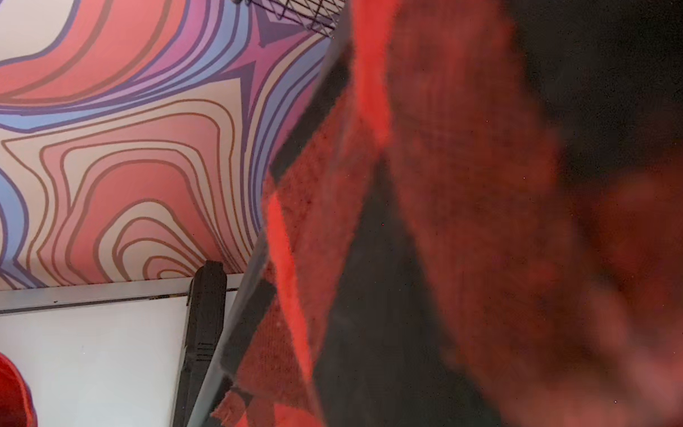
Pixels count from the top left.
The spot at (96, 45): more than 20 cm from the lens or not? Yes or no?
yes
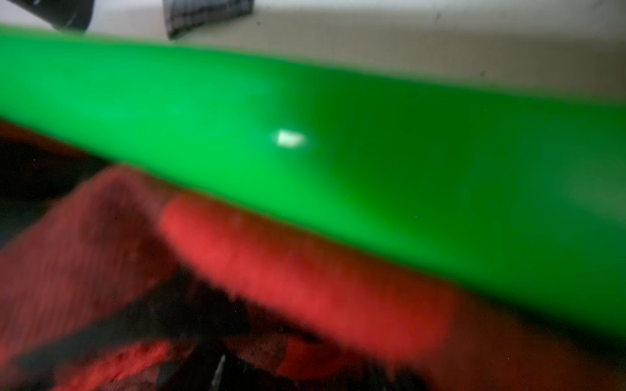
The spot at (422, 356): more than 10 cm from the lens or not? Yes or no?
no
